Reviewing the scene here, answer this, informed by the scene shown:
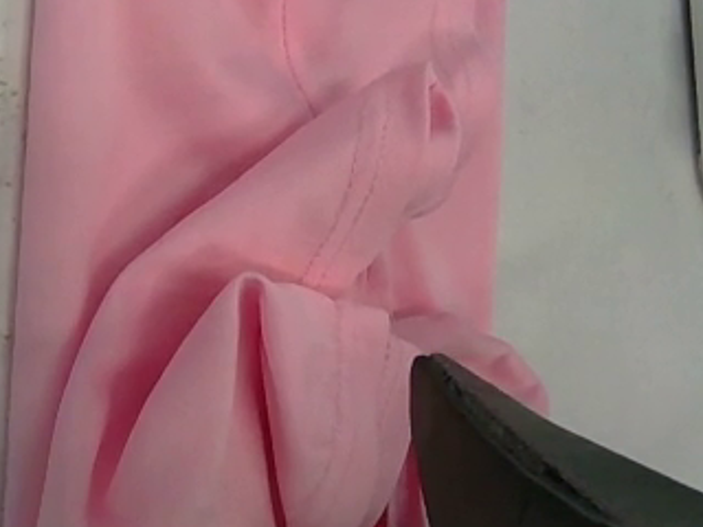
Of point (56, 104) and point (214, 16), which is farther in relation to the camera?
point (214, 16)

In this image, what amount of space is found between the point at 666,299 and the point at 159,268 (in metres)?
0.406

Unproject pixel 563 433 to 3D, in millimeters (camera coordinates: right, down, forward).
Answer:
(25, 21, 109)

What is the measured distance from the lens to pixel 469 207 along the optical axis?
1.171 ft

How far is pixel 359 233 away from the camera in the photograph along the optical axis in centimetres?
25.4

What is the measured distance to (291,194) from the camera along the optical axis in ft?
0.779

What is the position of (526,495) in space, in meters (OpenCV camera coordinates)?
(0.018, 0.025, 0.094)

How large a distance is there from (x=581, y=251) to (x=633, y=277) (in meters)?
0.067

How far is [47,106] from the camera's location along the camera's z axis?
0.221 meters

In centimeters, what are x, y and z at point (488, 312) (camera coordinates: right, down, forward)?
(5.6, 2.1, 37.5)

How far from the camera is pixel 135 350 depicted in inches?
8.72

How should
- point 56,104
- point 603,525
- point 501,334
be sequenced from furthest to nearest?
1. point 501,334
2. point 56,104
3. point 603,525

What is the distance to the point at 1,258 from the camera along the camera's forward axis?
21.4 centimetres

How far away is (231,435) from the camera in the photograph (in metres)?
0.231

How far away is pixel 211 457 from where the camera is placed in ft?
0.721

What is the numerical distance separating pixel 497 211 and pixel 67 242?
0.202 metres

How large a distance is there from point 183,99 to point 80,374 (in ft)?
0.281

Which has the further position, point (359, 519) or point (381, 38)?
point (381, 38)

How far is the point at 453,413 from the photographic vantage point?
0.123 meters

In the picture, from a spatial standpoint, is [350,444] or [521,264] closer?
[350,444]

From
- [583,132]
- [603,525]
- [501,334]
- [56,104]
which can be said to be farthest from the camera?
[583,132]

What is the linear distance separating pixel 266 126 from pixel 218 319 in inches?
2.70

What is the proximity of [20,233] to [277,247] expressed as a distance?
70mm
